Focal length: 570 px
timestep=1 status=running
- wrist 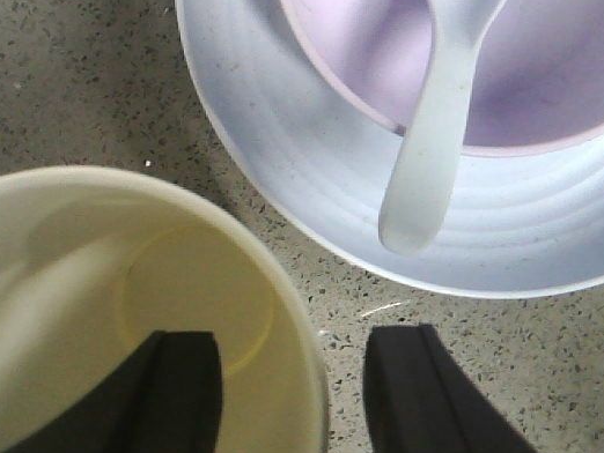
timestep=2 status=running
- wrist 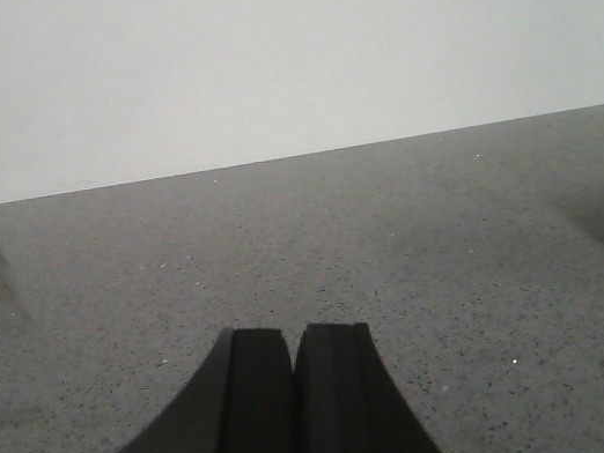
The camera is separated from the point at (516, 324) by twelve inches.
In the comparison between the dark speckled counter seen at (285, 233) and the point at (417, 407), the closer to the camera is the point at (417, 407).
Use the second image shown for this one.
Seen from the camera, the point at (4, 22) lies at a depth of twenty-four inches.
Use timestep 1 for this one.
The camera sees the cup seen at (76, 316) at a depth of seven inches.
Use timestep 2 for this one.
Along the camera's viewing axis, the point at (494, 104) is twenty-seven inches out.
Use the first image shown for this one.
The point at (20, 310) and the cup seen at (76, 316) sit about one inch from each other.
